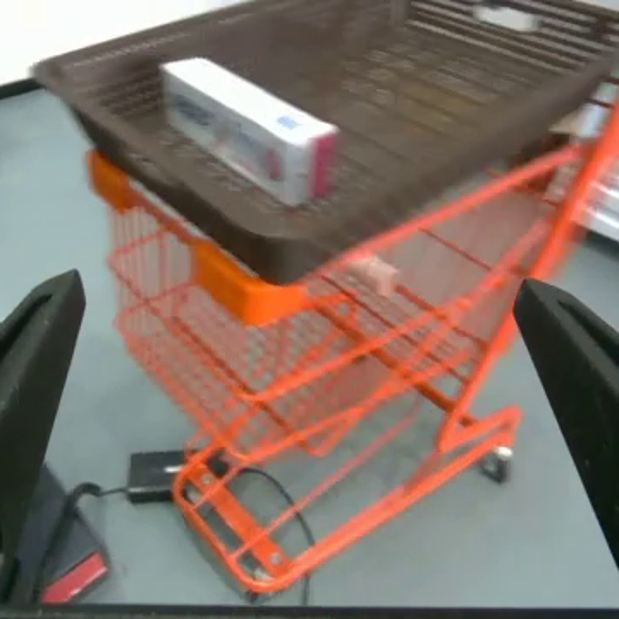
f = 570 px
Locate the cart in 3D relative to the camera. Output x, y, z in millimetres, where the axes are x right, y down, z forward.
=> (148, -270, 619)
